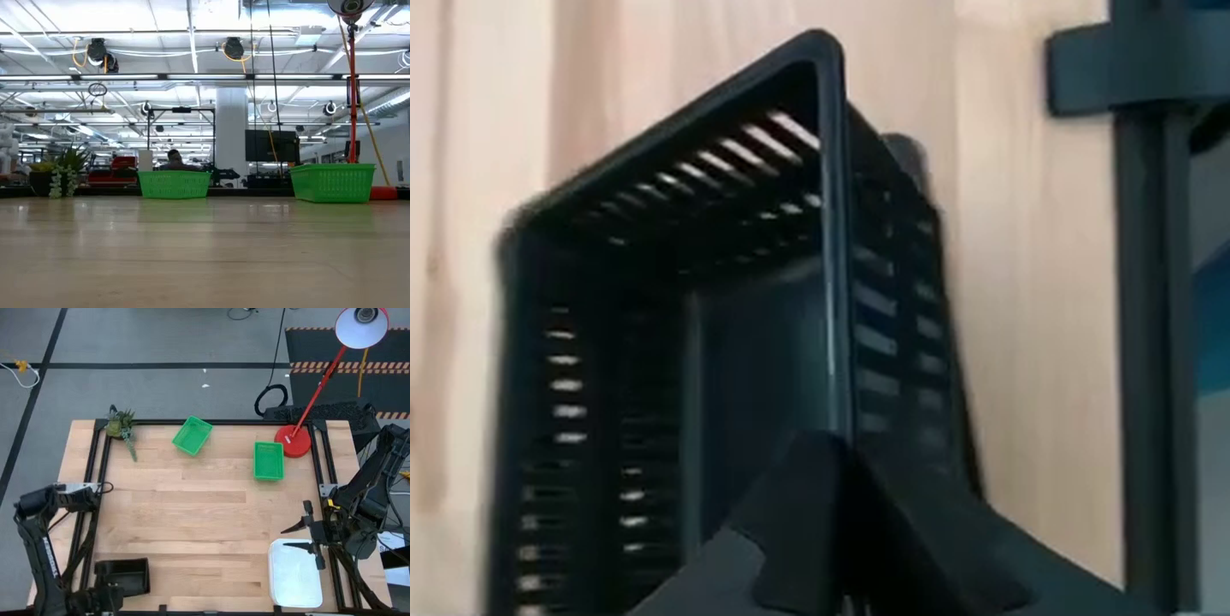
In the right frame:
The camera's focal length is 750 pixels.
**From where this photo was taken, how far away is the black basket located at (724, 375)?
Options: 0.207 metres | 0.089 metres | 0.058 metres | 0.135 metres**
0.207 metres

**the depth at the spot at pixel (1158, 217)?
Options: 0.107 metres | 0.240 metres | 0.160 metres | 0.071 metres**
0.240 metres

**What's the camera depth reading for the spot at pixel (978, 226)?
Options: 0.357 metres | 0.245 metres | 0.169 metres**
0.245 metres

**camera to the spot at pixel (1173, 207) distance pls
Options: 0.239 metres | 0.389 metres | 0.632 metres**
0.239 metres

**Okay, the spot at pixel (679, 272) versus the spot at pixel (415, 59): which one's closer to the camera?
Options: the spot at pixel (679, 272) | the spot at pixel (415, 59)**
the spot at pixel (679, 272)

